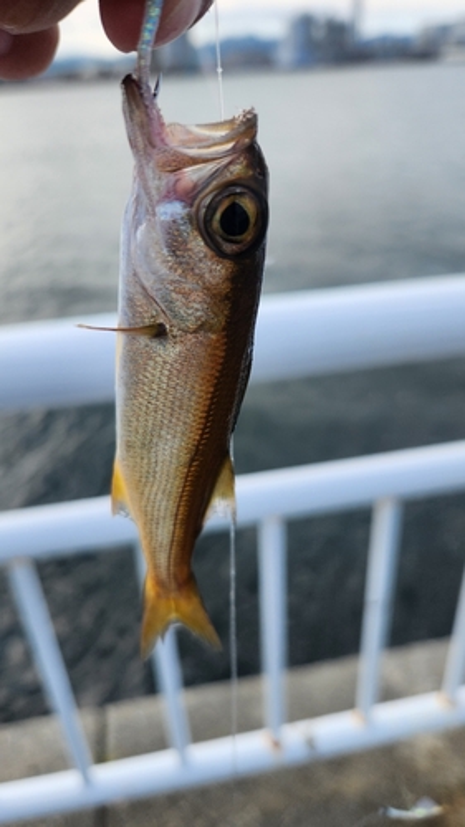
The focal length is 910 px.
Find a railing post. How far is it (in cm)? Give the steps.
Pixel: (273, 619)
Endpoints: (272, 516), (277, 741)
Apparent size = sqrt((277 - 272)^2 + (741 - 516)^2) = 225 px
Physical size: about 27.0 cm
Depth = focal length * physical size / apparent size = 910 * 27.0 / 225 = 109.2 cm
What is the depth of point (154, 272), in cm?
56.8
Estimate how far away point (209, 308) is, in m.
0.567
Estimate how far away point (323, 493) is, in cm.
94.1
